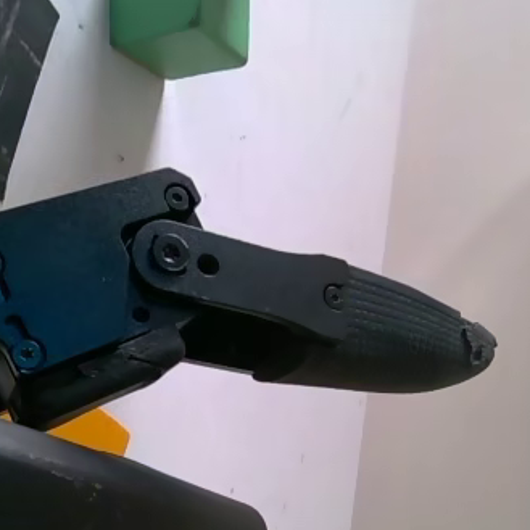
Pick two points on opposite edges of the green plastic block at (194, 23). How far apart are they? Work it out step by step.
Real size ≈ 5.9 cm
Edge pixels: (110, 23), (248, 23)
Size in pixels = 248 − 110 = 138 px
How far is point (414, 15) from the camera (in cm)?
71.3
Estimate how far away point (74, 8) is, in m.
0.25
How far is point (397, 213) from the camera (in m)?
0.72
